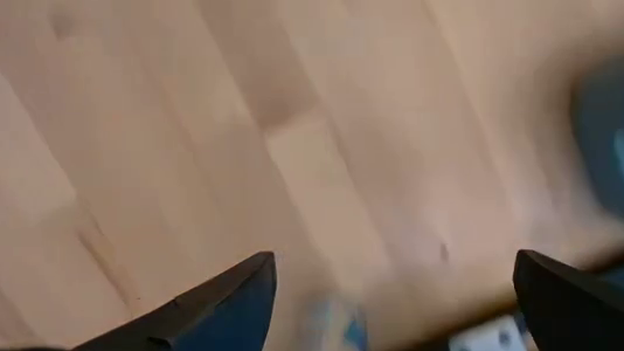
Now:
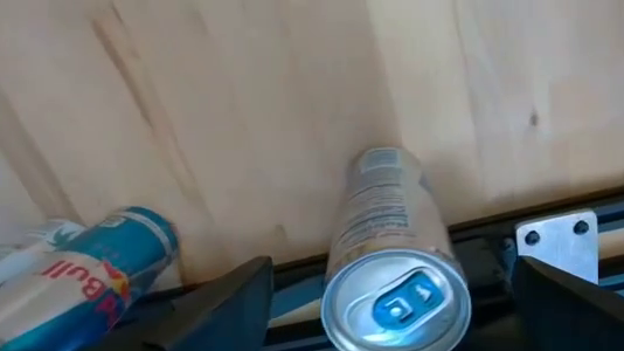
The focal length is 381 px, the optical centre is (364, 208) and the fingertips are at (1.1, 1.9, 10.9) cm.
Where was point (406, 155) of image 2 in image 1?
[338, 299]
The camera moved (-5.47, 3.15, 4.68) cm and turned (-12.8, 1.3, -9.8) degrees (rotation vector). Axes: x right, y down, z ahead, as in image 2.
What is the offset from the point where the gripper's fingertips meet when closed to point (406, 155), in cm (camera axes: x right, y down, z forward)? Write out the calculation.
Match in image 1: (338, 299)
Lens distortion: small
Corrected for the turn = (338, 299) rotated by (12.8, -1.3, 9.8) degrees = (323, 206)
Disparity in x = 323 - 406 = -83 px
Pixels from centre = 323 - 364 = -41 px
Depth = (focal length · move right - pixels from centre · move ahead) / disparity = (381 · (-5.47) - (-41) · 4.68) / (-83) = (-2084.07 - (-191.88)) / (-83) = -1892.19 / (-83) = 22.8 cm
Right of the camera = (x - centre x) · depth / focal length = (406 - 364) · 22.8 / 381 = 2.5 cm
Down from the camera = (y - centre y) · depth / focal length = (155 - 208) · 22.8 / 381 = -3.2 cm
Offset = (right, down, depth) - fingertips = (2.5, -3.2, 22.8) - (1.1, 1.9, 10.9) = (1.4, -5.1, 11.9) cm
Between the fingers? no
